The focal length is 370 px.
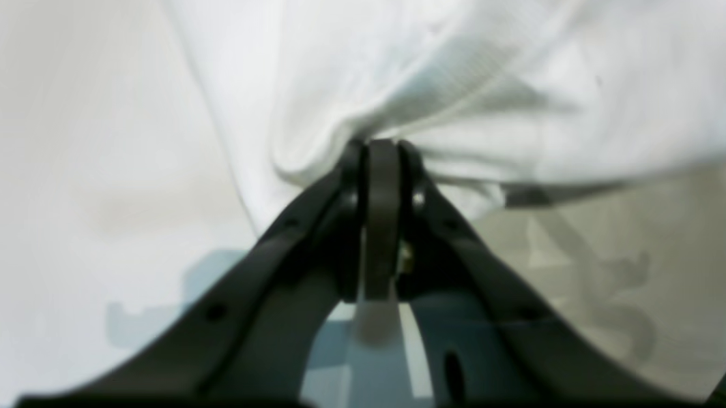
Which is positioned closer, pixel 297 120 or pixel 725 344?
pixel 297 120

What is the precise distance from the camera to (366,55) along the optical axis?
4.53 inches

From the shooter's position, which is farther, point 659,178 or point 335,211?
point 659,178

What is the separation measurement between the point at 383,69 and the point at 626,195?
0.369 ft

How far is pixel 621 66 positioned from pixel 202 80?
0.489ft

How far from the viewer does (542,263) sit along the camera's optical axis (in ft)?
0.452

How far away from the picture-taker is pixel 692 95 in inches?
5.48

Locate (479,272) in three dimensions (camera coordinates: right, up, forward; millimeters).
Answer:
(22, -13, 69)

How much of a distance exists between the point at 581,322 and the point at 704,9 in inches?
5.30

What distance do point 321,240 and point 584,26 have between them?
12.1 cm

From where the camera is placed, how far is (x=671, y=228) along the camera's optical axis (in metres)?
0.153

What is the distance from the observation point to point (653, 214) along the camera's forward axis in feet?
0.490

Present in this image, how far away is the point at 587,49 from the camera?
0.418 ft

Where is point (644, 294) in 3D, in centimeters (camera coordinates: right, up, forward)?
(12.2, -3.9, 15.5)

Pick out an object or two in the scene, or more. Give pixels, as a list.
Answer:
- t-shirt (483, 47)

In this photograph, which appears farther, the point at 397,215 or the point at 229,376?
the point at 397,215

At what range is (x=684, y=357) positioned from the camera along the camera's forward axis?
6.55 inches

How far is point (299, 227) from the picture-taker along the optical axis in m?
0.084
